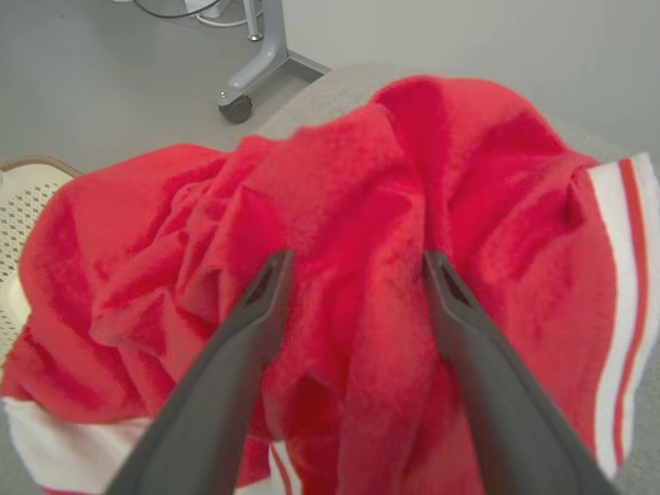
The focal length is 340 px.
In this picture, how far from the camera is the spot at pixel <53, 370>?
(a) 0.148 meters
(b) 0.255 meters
(a)
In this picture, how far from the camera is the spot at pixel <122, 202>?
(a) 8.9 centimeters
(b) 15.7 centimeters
(b)
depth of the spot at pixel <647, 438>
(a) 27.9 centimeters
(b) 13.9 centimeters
(b)
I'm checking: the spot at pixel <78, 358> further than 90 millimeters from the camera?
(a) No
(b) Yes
(b)
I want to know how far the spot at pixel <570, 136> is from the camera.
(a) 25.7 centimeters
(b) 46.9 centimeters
(a)
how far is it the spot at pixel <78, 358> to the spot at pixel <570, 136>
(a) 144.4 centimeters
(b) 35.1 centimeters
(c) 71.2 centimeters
(b)
